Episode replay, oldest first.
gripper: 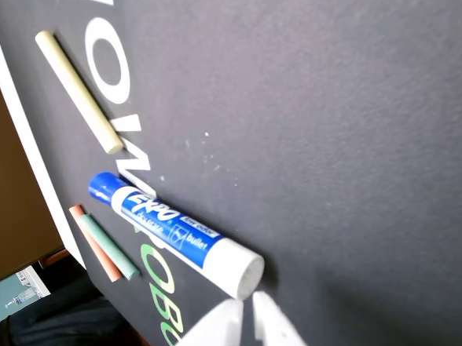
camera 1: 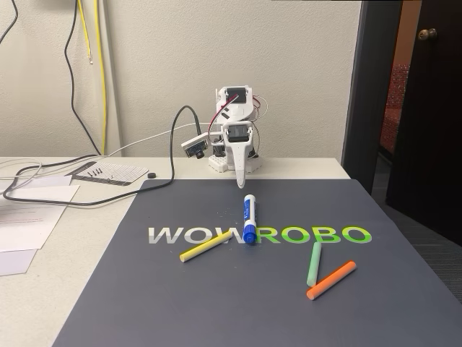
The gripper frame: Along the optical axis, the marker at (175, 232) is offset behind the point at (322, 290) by 0.03 meters.
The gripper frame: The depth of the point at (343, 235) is 0.08 meters.
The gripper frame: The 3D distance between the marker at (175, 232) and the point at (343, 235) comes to 0.07 meters.
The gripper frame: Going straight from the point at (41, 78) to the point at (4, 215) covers 0.34 meters.
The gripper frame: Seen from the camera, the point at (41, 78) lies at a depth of 0.21 meters.
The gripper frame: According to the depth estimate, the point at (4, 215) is 0.43 meters from the camera.
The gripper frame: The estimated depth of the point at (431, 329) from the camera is 0.07 meters.
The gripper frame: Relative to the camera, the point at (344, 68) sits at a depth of 0.06 meters.
